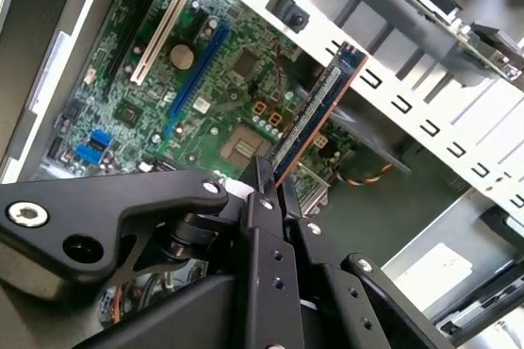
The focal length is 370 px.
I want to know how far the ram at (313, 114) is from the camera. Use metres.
0.136
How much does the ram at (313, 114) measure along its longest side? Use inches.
2.1
